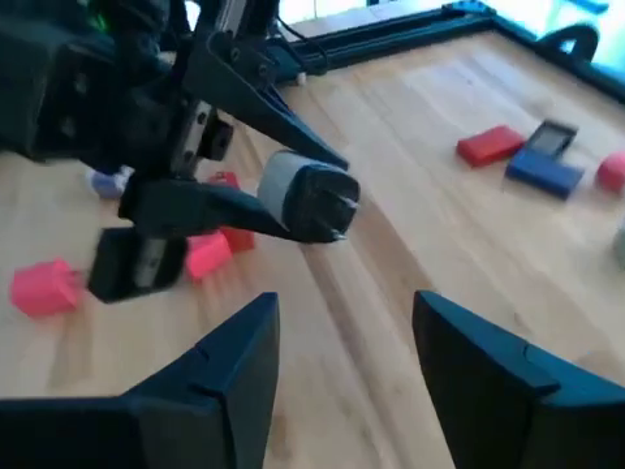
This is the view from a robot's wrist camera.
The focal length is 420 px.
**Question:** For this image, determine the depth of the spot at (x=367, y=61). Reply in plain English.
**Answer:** The camera is 60 centimetres from the spot at (x=367, y=61).

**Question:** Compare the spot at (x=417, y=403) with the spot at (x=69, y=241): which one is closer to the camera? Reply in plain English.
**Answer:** The spot at (x=417, y=403).

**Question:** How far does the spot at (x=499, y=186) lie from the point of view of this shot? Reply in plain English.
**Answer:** I'd say 41 centimetres.

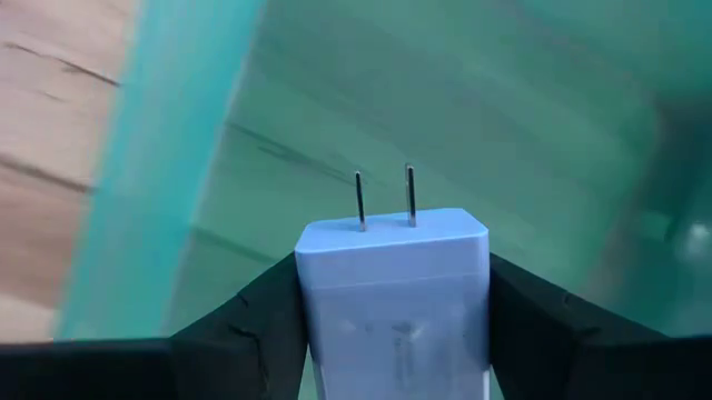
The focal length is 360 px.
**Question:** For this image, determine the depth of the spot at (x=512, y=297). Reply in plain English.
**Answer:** The camera is 8 centimetres from the spot at (x=512, y=297).

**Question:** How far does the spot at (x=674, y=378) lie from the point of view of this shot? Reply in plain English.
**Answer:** I'd say 4 centimetres.

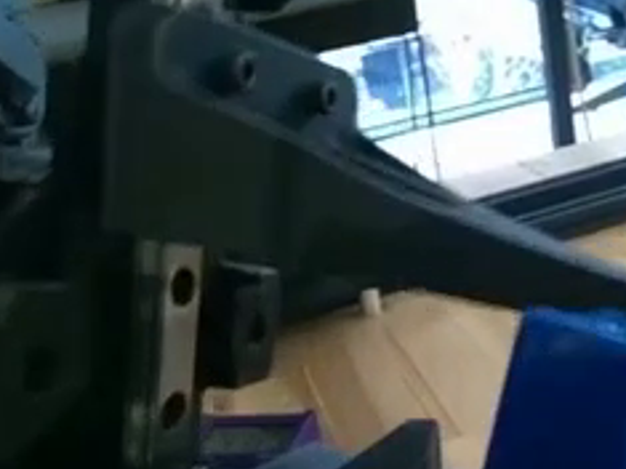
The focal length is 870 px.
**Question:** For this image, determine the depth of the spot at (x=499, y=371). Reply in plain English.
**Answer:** The camera is 46 centimetres from the spot at (x=499, y=371).

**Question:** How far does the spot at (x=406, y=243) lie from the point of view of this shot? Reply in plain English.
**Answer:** I'd say 12 centimetres.

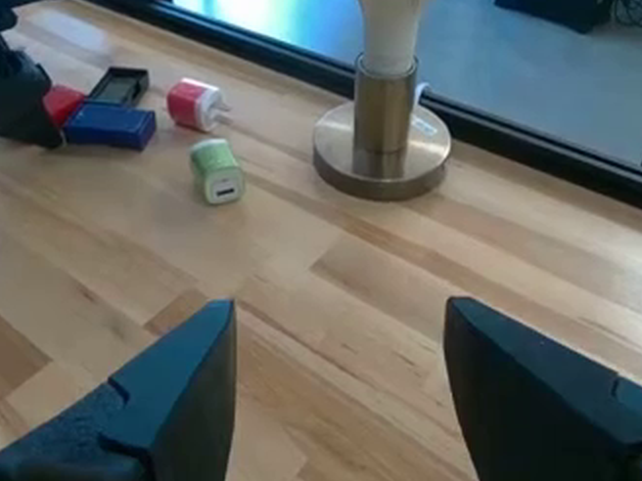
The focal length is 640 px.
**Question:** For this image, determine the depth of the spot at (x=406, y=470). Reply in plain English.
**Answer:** The camera is 29 centimetres from the spot at (x=406, y=470).

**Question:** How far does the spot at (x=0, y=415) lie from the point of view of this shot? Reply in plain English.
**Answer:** I'd say 30 centimetres.

